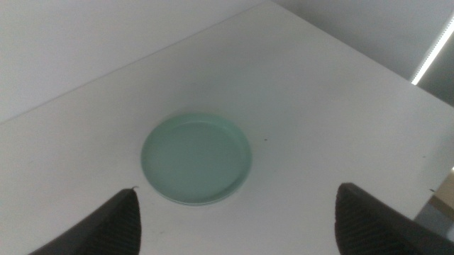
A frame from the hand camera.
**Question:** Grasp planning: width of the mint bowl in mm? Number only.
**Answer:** 187

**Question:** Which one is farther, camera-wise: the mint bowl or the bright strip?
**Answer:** bright strip

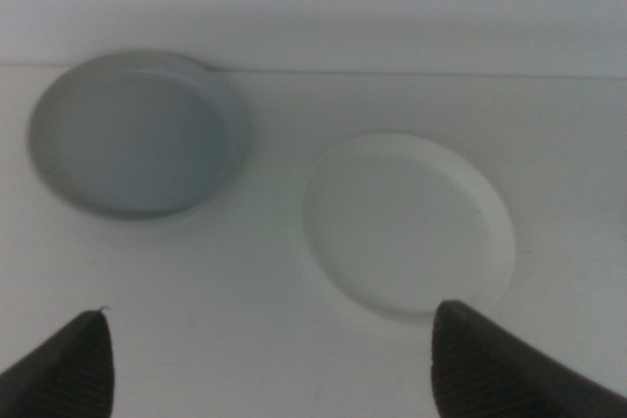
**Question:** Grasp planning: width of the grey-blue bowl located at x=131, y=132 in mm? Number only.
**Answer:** 199

